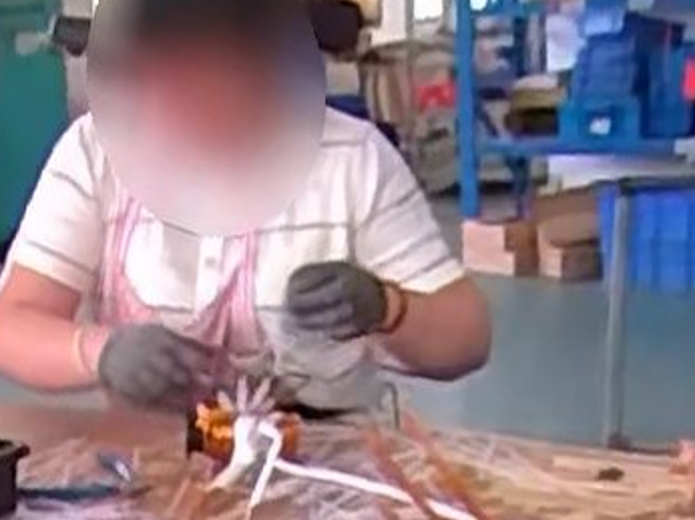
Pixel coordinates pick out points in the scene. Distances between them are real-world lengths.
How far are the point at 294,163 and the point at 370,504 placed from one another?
1.837ft

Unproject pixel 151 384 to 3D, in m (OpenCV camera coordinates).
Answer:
(-0.193, 0.123, 1.547)

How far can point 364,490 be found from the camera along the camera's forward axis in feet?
4.339

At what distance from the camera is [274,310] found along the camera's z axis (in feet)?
5.443

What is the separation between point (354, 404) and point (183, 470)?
1.349 ft

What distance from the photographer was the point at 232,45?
1.668 meters

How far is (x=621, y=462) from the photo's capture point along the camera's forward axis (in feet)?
4.565

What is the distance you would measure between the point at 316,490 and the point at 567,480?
0.710 ft

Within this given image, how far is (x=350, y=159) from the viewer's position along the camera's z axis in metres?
1.723

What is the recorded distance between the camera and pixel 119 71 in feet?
6.391

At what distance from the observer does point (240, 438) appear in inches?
54.98

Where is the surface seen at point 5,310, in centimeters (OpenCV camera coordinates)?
(-36.8, 5.3, 167.0)

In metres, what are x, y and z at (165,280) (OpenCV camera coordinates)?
(-0.206, 0.022, 1.781)

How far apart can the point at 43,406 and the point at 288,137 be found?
41.6 cm

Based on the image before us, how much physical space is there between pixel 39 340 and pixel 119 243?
0.570 feet

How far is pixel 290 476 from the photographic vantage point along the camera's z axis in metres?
1.347

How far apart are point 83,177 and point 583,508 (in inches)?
27.24

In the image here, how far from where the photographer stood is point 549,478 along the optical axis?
135.3 centimetres
